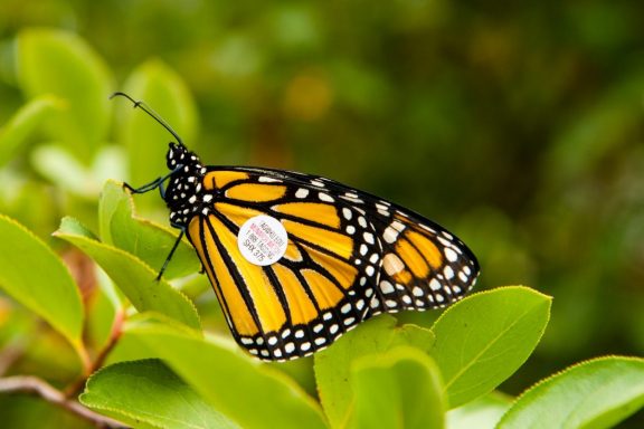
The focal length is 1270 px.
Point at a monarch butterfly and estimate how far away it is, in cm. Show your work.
Pixel: (304, 250)
Opposite edges: (126, 187), (458, 297)
Span in the image = sqrt((458 - 126)**2 + (297 - 187)**2) = 350 px
True span ~ 6.6 cm
Depth = focal length * true span / span in the image = 1270 * 6.6 / 350 = 23.9 cm
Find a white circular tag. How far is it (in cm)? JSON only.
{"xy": [263, 240], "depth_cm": 23.0}
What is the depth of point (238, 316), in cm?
22.8
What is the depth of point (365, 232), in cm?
24.0
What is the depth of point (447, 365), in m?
0.185
